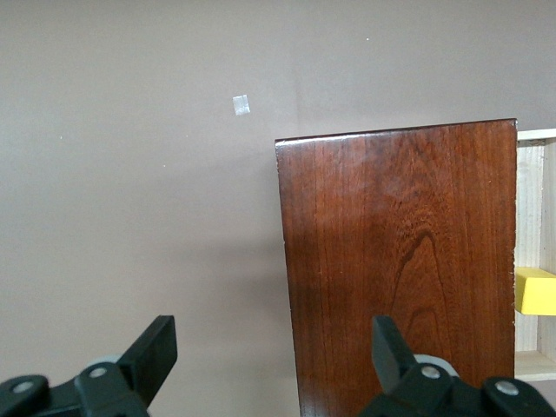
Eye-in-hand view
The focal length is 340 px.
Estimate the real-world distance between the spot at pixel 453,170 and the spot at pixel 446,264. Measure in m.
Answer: 0.104m.
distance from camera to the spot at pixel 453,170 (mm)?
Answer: 358mm.
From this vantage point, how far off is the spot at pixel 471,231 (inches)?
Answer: 14.5in.
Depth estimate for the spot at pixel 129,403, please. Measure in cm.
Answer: 8.8cm.
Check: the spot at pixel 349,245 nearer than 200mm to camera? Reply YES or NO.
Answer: NO.
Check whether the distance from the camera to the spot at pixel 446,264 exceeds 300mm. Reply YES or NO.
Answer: YES.
